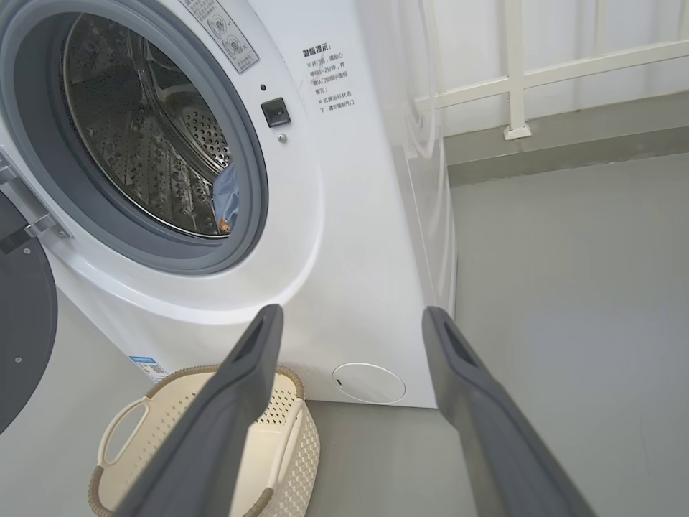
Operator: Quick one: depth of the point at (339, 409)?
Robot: 58.9 cm
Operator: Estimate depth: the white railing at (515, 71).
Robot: 92.6 cm
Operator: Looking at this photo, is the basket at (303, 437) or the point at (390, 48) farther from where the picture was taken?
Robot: the basket at (303, 437)
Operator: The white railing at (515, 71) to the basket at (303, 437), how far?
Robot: 101.7 cm
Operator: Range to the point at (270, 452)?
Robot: 56.0 cm
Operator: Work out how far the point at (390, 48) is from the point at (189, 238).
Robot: 39.5 cm
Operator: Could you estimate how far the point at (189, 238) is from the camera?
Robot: 53.5 cm
